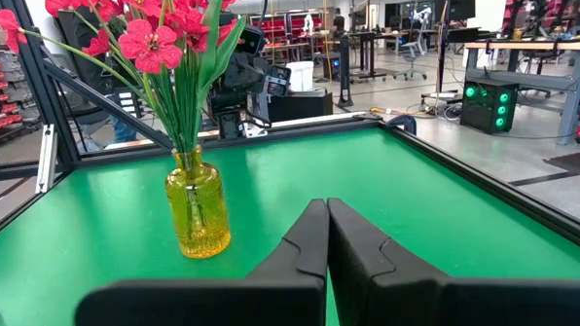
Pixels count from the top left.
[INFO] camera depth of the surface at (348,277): 3.0in.
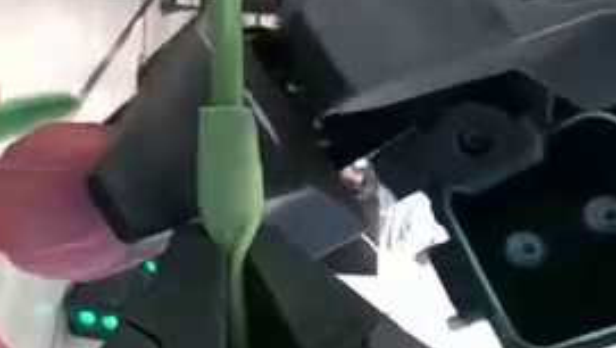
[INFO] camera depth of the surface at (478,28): 5.1in.
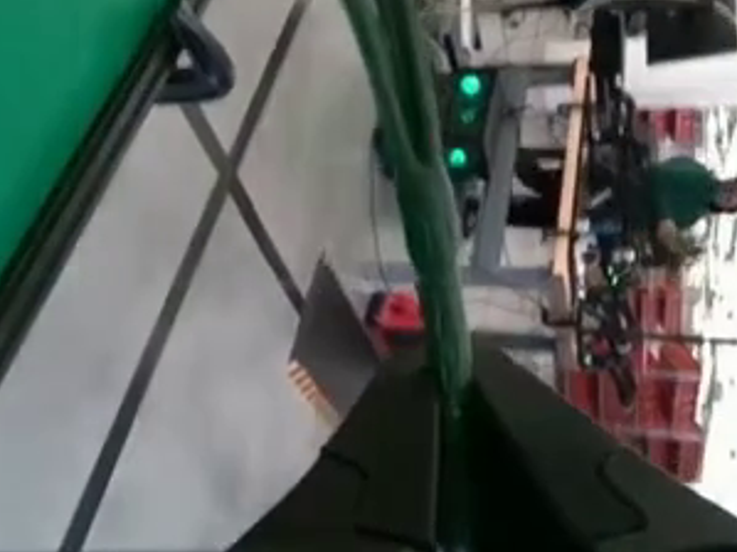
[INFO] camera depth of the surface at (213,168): 90.1in.
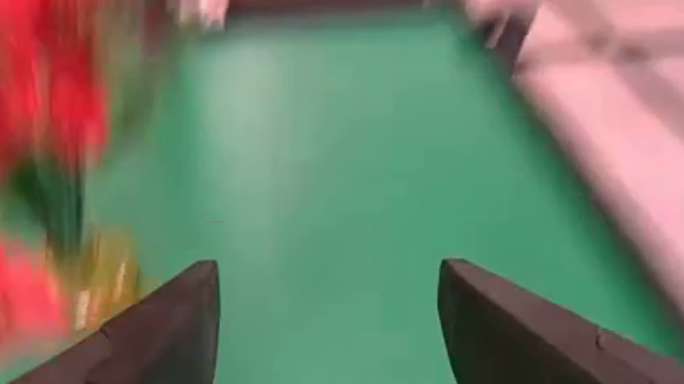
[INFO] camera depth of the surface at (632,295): 17.7in.
